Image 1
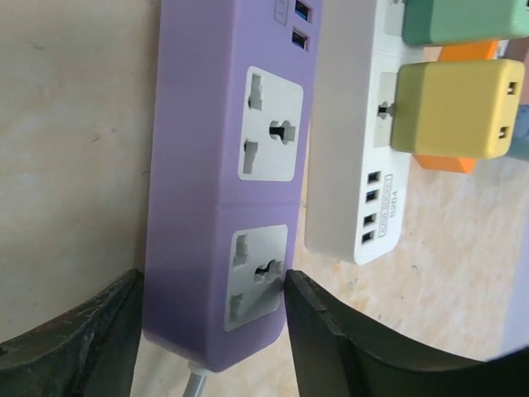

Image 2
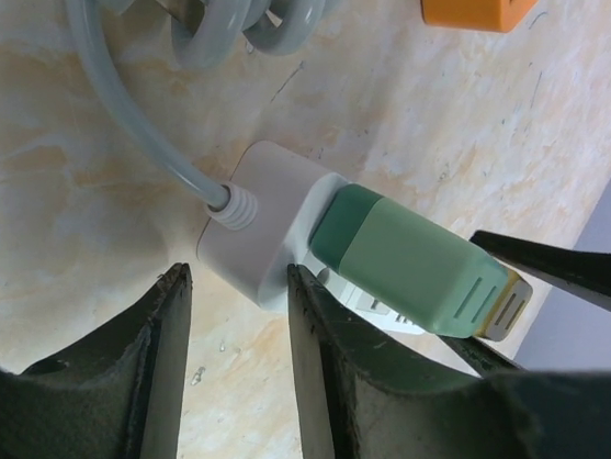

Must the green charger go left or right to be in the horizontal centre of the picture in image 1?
left
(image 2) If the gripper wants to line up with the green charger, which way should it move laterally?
right
